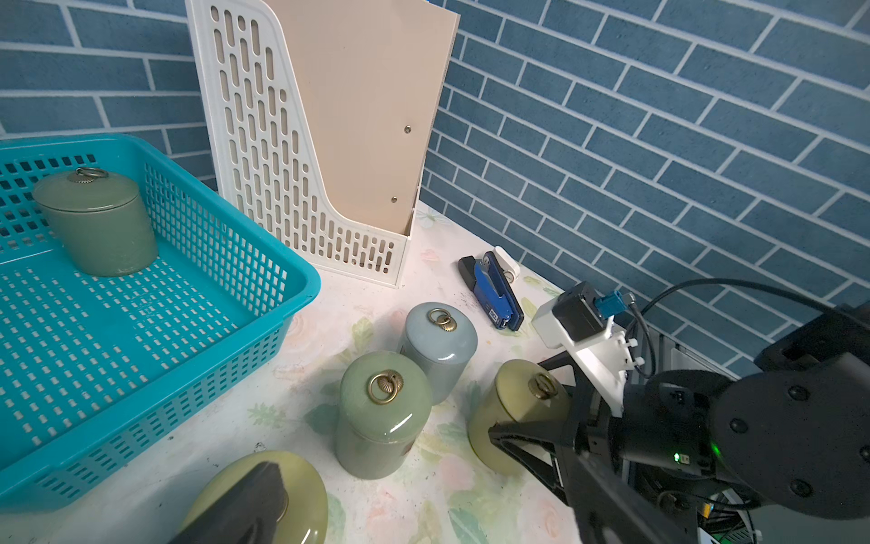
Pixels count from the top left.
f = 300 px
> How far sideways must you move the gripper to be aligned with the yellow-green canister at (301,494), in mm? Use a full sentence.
Taken left-right from the claw, the yellow-green canister at (301,494) is located 76 mm left.
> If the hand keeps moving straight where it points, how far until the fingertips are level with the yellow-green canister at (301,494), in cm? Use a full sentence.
The fingertips would come level with the yellow-green canister at (301,494) after a forward move of 5.1 cm.
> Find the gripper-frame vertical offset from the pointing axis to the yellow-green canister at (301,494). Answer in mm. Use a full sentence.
The up/down move of the end effector in its own frame that lines it up with the yellow-green canister at (301,494) is 101 mm down.
